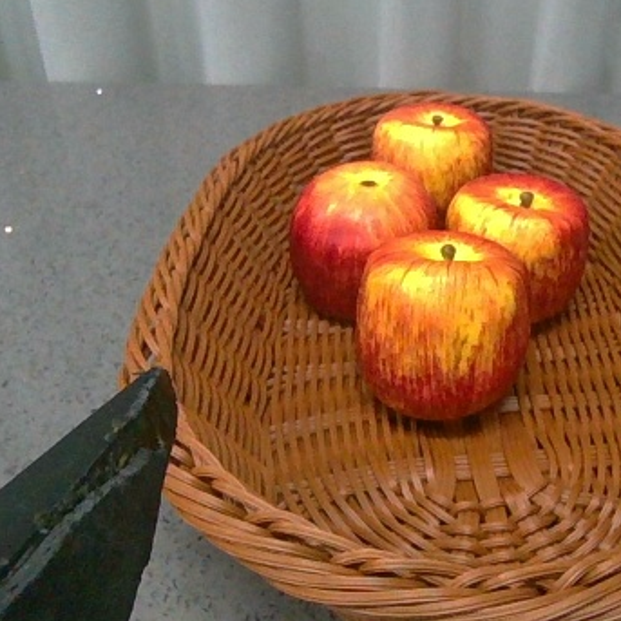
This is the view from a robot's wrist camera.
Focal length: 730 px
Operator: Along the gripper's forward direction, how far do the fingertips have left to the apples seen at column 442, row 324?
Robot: Approx. 124 millimetres.
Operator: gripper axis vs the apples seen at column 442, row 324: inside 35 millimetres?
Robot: No.
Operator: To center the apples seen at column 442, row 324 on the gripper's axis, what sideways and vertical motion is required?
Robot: Right 6 millimetres and down 86 millimetres.
